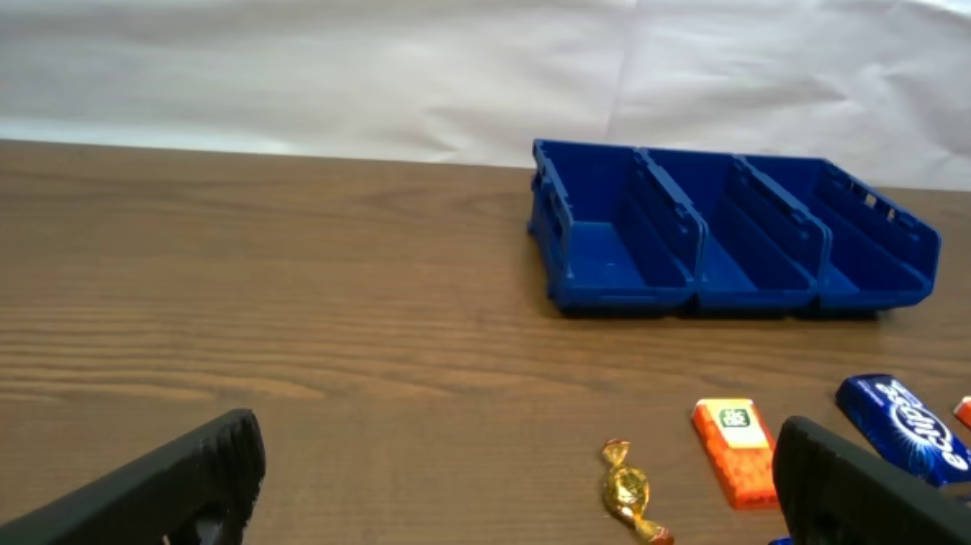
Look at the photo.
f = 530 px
Which answer, right or left, is the mistaken side of the gripper where the gold candy at (626,486) sits in the camera view?
[a] left
[b] right
Answer: a
Looking at this photo, which side of the gold candy at (626,486) holds the blue-wrapped candy bar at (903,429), right or left?
[a] right
[b] left
Answer: a
After a vertical flip of this frame, where would the blue-wrapped candy bar appear: left or right?
[a] left
[b] right
Answer: b
